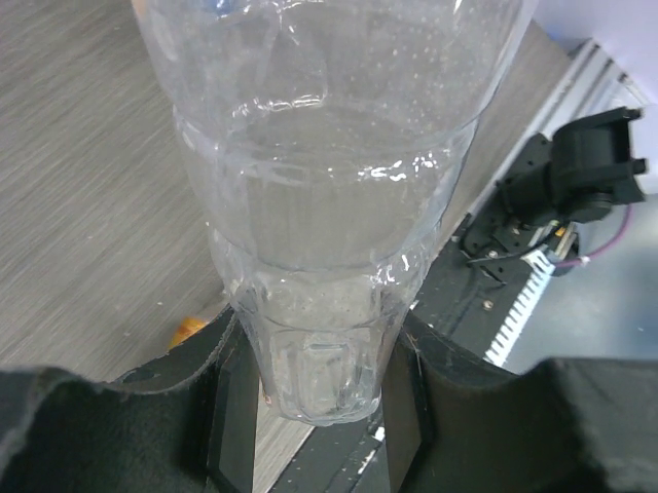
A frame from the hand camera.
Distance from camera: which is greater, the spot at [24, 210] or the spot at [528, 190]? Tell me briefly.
The spot at [528, 190], I'd say.
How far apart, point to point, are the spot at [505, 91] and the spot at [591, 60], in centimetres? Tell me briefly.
18.3 cm
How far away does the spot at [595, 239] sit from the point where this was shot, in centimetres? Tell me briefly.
51.0 cm or so.
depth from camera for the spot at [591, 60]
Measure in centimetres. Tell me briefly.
It's 57.6 cm away.
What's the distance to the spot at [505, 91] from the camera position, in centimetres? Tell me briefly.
I'd estimate 51.0 cm.
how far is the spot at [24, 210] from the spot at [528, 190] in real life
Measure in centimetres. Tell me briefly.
About 46.6 cm, straight-line.
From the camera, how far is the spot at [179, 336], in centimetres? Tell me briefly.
Depth: 29.2 cm.
